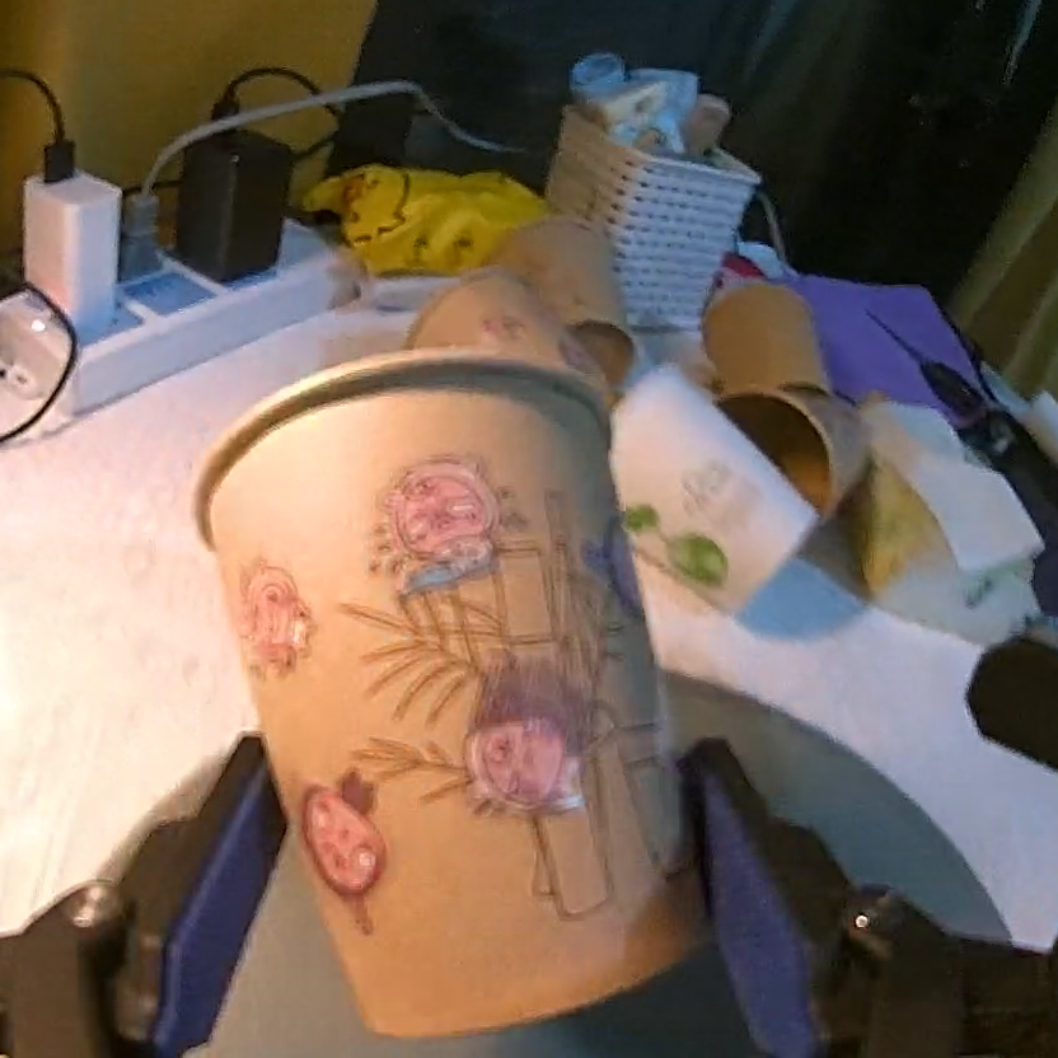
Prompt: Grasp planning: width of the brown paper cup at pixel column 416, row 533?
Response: 54 millimetres

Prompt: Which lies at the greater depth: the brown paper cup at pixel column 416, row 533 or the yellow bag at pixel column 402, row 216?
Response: the yellow bag

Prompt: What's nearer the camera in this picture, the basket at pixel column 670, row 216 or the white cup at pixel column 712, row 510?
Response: the white cup

